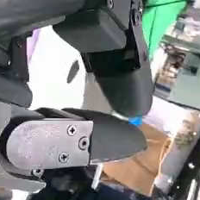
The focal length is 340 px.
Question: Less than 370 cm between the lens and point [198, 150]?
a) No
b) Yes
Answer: a) No

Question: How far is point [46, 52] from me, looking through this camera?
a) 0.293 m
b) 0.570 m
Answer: b) 0.570 m

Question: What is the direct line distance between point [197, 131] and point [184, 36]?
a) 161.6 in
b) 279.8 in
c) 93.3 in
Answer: a) 161.6 in

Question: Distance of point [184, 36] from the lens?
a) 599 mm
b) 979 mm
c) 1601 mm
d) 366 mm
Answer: c) 1601 mm

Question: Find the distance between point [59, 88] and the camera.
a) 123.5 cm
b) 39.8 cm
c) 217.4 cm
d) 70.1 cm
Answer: d) 70.1 cm

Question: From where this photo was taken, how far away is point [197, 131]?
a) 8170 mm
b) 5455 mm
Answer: b) 5455 mm

